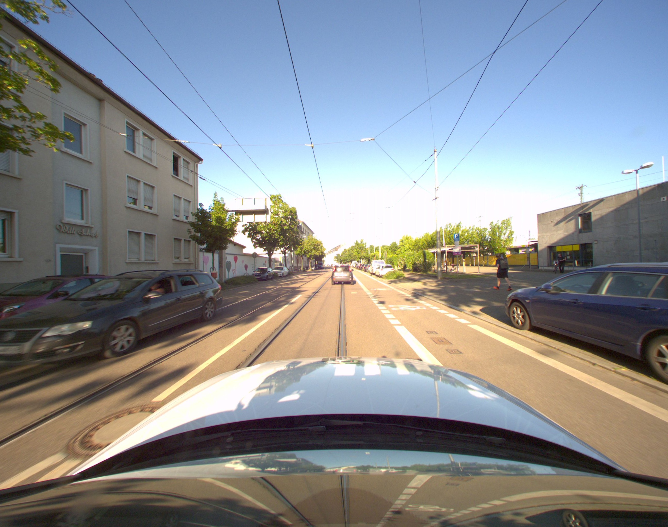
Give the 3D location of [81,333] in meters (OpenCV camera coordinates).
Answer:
(-4.31, 1.18, 4.19)

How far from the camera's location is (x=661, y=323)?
312 centimetres

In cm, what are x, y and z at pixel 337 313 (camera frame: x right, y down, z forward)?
(-4, 156, 774)

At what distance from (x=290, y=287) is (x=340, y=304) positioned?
8.61 m

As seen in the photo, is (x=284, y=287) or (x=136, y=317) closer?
(x=136, y=317)

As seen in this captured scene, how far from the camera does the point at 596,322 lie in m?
3.90

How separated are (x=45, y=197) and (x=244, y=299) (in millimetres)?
8875

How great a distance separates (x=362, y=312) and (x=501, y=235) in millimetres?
42447

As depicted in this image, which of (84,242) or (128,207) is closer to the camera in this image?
(84,242)

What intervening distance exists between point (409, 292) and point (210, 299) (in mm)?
10020

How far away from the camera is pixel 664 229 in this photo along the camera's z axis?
18.6 m

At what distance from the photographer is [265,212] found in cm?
2112

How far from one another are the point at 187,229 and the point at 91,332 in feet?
47.3

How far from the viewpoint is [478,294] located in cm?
1083

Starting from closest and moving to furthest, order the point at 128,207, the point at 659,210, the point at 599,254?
the point at 128,207
the point at 659,210
the point at 599,254

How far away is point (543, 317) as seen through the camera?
16.5 feet

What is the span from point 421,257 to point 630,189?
56.6 ft

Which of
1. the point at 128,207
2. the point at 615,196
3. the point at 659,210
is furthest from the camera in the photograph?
the point at 615,196

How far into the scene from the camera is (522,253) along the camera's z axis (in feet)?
131

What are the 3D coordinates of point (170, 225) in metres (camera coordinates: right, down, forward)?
(-11.85, -2.57, 17.63)

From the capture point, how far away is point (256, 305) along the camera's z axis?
9792 millimetres

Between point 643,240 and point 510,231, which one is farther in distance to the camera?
point 510,231

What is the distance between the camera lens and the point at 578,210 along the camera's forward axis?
82.6 feet
